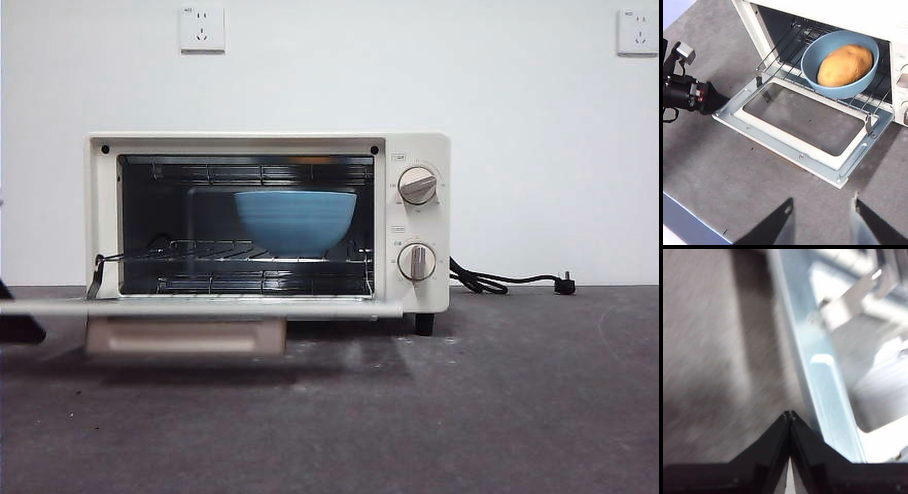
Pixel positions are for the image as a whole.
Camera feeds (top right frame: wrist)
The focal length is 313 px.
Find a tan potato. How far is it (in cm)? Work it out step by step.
Position in the image: (845, 64)
Opposite edges: (817, 79), (871, 52)
Span in pixels = sqrt((871 - 817)^2 + (79 - 52)^2) = 60 px
Real span ≈ 9.2 cm
Depth = focal length * real span / span in pixels = 313 * 9.2 / 60 = 48.0 cm
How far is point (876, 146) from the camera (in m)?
0.543
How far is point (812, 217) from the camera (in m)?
0.500
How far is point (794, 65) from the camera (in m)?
0.608
